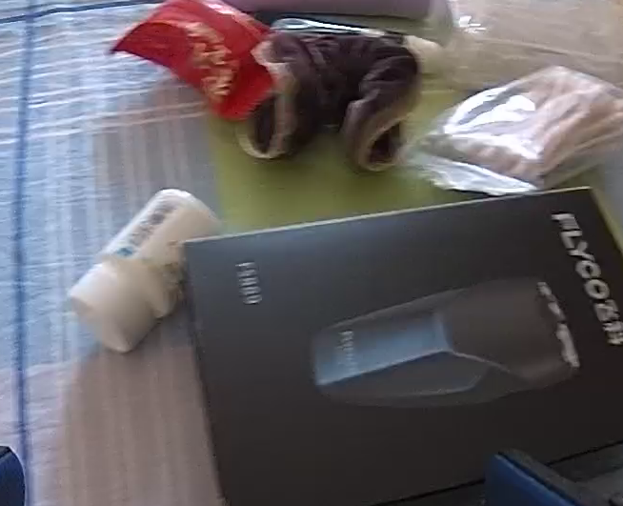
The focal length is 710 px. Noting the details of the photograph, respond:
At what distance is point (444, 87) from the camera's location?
29.1 cm

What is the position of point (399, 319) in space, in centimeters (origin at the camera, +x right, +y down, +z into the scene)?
(2.2, 1.7, 17.8)

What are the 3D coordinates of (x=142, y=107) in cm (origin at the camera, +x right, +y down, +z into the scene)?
(-6.6, -5.8, 27.1)

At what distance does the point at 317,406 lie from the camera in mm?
164

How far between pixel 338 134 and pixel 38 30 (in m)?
0.145

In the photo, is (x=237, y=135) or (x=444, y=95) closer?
(x=237, y=135)

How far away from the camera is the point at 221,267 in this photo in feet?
0.598

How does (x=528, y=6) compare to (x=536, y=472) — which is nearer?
(x=536, y=472)

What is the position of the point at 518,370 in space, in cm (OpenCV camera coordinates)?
(5.3, 2.9, 17.3)

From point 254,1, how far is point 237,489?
0.224 m

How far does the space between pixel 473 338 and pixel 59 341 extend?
0.418 feet

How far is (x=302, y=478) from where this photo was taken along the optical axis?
15.5cm

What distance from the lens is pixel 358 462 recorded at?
15.8cm

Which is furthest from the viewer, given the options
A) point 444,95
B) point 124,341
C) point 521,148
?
point 444,95

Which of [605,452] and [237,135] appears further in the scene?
[237,135]

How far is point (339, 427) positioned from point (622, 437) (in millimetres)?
74

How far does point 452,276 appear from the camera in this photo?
0.186 meters

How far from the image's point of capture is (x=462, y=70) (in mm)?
284

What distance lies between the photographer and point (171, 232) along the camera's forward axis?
20.9 centimetres

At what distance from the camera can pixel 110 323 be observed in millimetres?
198

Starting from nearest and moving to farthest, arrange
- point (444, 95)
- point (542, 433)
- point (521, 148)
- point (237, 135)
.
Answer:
point (542, 433) < point (521, 148) < point (237, 135) < point (444, 95)

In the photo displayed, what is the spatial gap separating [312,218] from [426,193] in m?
0.044

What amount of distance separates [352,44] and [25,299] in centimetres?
14.4
